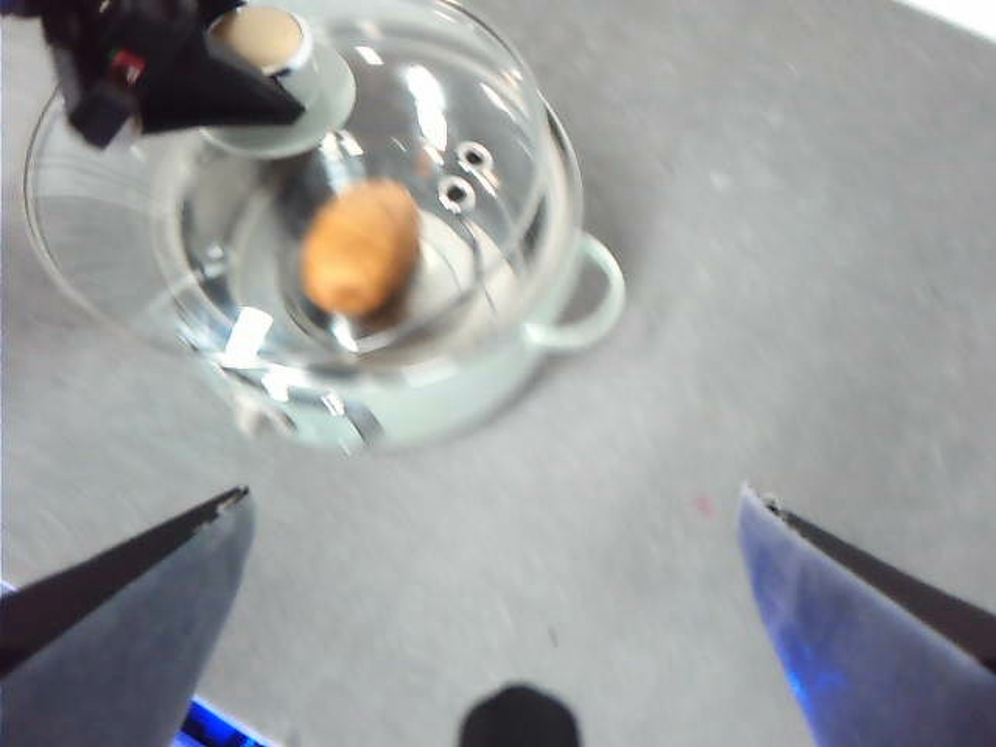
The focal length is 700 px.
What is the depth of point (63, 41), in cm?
30.5
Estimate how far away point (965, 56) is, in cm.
63.5
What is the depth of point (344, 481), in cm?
46.8
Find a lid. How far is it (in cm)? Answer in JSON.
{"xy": [498, 109], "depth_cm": 42.9}
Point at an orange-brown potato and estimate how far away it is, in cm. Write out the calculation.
Location: (360, 248)
Opposite edges: (355, 316), (364, 183)
Apparent size = √((364 - 355)² + (316 - 183)²) = 133 px
Physical size ≈ 8.2 cm
Distance from the camera = focal length · physical size / apparent size = 700 · 8.2 / 133 = 43.2 cm
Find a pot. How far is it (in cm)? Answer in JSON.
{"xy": [529, 350], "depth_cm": 41.2}
